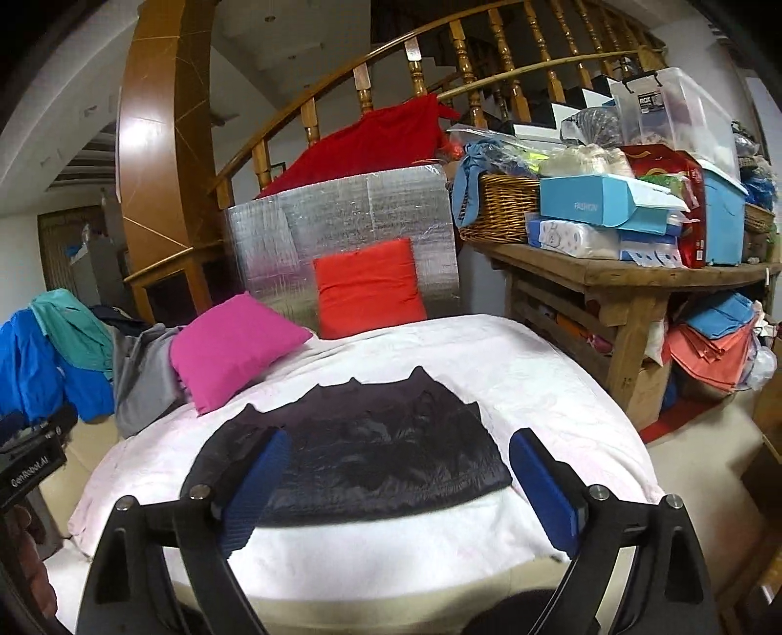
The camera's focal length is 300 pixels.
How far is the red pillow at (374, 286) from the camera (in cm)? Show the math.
Actual size ≈ 37.9 cm
Opposite edges: (318, 299), (416, 278)
Size in pixels = √((416 − 318)² + (299 − 278)²) = 100 px
Distance = focal length × actual size / size in pixels = 300 × 37.9 / 100 = 113.7 cm
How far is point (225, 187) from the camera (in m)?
1.073
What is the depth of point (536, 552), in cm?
28.0
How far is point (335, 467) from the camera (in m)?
0.378
